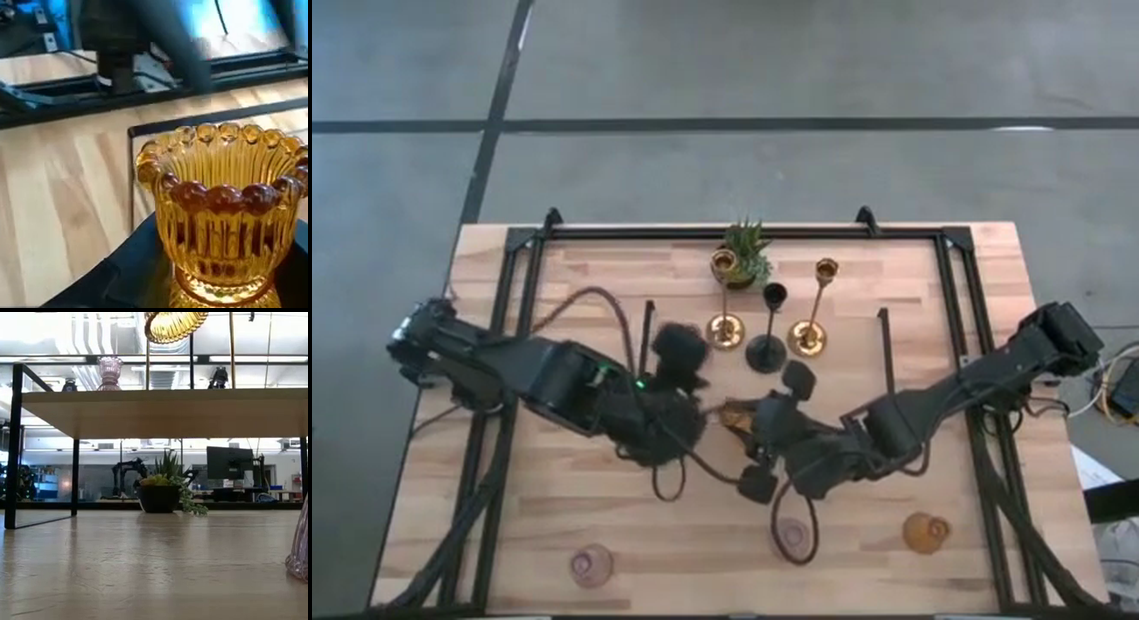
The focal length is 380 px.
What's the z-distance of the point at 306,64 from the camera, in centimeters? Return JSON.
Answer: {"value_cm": 66.9}
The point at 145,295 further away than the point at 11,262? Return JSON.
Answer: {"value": false}
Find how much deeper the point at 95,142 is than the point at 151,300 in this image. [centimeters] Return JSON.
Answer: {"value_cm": 44.9}
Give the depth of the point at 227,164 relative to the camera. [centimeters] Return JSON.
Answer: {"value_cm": 9.4}
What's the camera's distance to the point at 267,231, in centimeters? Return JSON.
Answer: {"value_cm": 7.1}
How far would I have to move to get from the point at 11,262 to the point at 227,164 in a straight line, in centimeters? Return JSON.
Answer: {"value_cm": 34.6}
